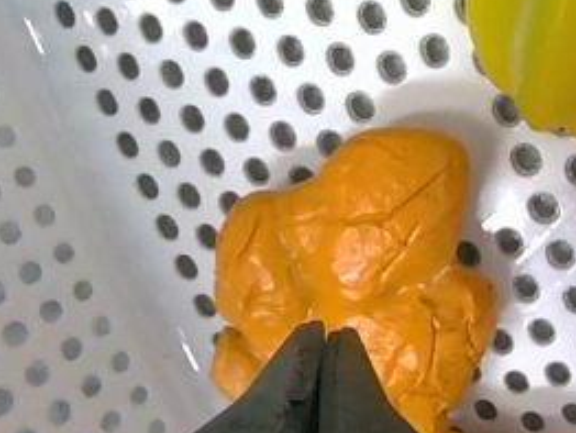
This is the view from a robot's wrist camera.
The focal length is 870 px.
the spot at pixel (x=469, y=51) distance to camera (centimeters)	18.9
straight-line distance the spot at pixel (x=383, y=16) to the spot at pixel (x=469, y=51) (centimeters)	2.2
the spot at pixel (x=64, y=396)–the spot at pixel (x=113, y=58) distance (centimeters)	8.6
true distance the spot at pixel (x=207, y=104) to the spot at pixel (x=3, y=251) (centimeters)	6.0
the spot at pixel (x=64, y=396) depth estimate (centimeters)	21.9
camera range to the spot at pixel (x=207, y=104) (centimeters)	21.8
